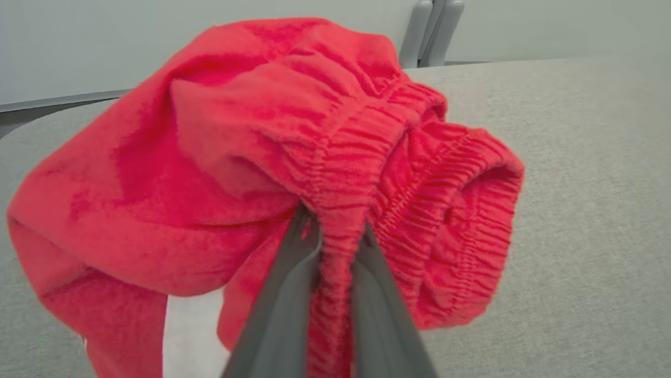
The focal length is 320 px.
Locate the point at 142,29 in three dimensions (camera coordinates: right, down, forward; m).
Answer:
(-0.355, -0.293, 0.548)

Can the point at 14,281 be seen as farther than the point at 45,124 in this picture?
No

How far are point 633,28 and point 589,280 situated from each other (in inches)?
35.79

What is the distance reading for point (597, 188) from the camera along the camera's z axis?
28.5 centimetres

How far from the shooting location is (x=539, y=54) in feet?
2.681

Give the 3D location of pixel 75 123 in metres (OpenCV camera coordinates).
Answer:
(-0.246, -0.062, 0.280)

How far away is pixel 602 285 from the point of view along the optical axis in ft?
0.798

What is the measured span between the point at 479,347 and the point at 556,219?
128 mm

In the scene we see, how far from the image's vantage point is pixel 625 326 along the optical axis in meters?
0.231

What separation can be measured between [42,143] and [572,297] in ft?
1.499

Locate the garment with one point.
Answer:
[268, 122]

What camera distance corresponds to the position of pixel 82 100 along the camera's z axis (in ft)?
2.129

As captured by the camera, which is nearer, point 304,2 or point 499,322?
point 499,322

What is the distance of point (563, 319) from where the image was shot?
229 mm

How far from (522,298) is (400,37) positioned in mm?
626

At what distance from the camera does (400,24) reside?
67.2cm

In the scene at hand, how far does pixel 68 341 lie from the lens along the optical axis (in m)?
0.184

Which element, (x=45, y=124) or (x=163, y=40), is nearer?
(x=45, y=124)
